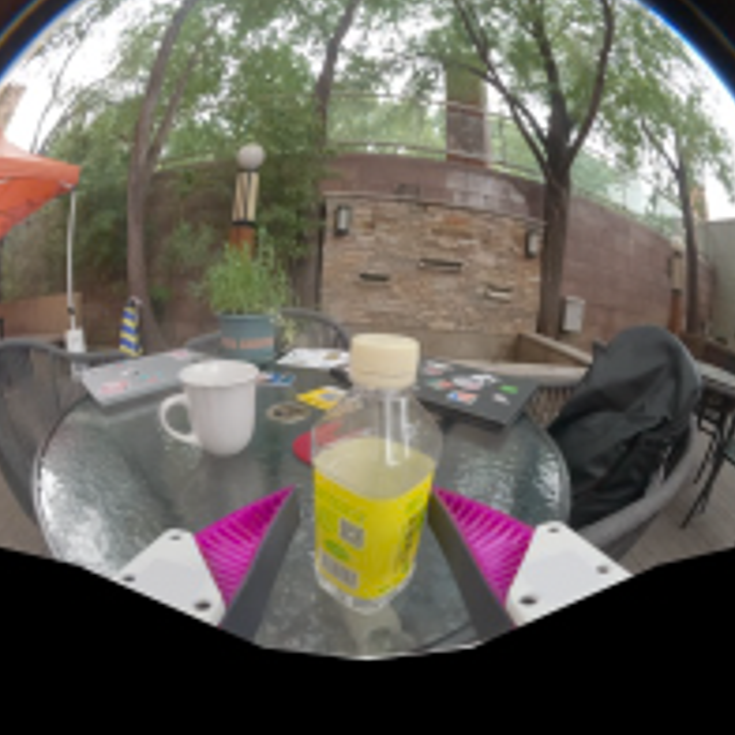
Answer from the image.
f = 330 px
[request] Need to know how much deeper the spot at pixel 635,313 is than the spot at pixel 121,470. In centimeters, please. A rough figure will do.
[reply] 349 centimeters
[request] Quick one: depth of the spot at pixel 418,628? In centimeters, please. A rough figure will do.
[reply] 15 centimeters
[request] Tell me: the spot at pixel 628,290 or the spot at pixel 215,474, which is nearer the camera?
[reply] the spot at pixel 215,474
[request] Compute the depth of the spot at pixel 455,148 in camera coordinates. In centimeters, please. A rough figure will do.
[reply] 306 centimeters
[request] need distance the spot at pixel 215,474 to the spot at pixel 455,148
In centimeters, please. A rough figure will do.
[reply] 400 centimeters
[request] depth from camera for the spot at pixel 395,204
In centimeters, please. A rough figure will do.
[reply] 318 centimeters
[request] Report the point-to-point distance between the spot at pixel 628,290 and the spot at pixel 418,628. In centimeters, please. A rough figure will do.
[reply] 541 centimeters
